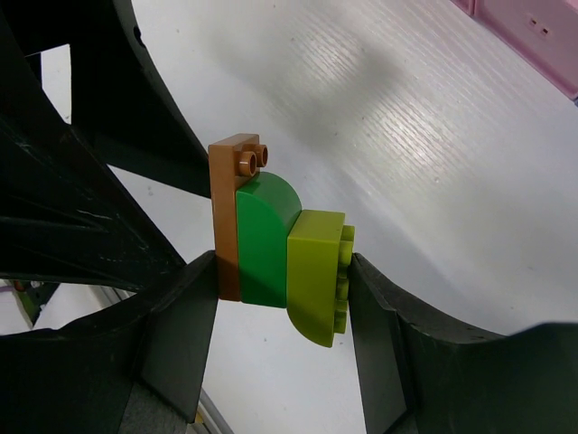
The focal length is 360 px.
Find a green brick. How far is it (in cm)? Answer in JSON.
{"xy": [267, 202], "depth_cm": 12.6}
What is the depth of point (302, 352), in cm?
27.0
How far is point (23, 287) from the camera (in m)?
0.406
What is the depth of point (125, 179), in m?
0.332
